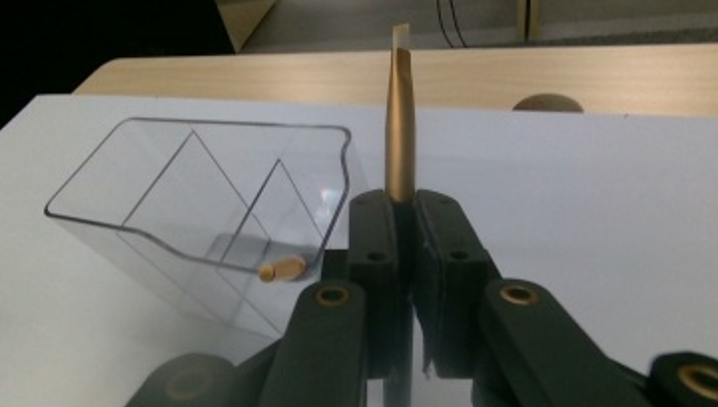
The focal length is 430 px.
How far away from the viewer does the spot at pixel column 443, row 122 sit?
Around 299 mm.
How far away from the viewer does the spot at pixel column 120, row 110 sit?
Around 421 mm.
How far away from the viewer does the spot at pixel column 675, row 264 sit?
Around 201 mm.
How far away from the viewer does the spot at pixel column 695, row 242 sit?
Around 204 mm.
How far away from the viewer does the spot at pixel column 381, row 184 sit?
Around 277 mm.
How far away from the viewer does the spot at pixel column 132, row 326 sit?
Around 258 mm.
